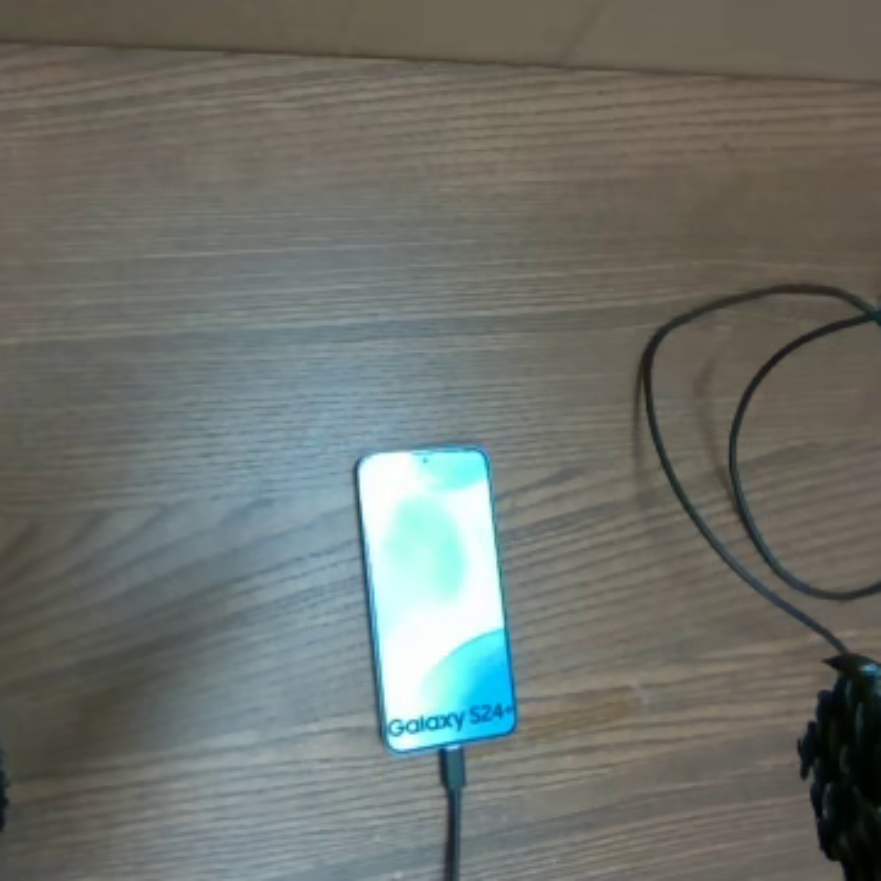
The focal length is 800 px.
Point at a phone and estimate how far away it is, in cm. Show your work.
Location: (424, 488)
Opposite edges: (419, 451), (452, 745)
Apparent size = √((452 − 419)² + (745 − 451)²) = 296 px
Real size ≈ 15.8 cm
Depth = focal length × real size / apparent size = 800 × 15.8 / 296 = 42.7 cm
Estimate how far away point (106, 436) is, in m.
0.407
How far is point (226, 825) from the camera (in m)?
0.396
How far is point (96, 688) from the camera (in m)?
0.390
